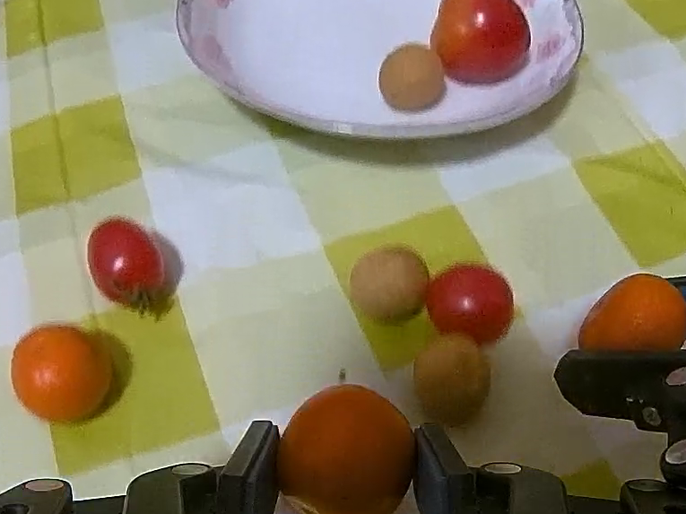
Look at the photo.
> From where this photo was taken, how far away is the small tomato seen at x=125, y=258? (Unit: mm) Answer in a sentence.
The range from the camera to the small tomato seen at x=125, y=258 is 217 millimetres.
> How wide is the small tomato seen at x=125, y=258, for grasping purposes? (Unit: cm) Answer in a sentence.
The physical width of the small tomato seen at x=125, y=258 comes out to 2.5 centimetres.
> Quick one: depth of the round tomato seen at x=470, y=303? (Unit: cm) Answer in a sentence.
The round tomato seen at x=470, y=303 appears at a camera distance of 21.6 centimetres.
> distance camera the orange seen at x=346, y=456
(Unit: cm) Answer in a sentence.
Measured from the camera, the orange seen at x=346, y=456 is 13.8 centimetres away.
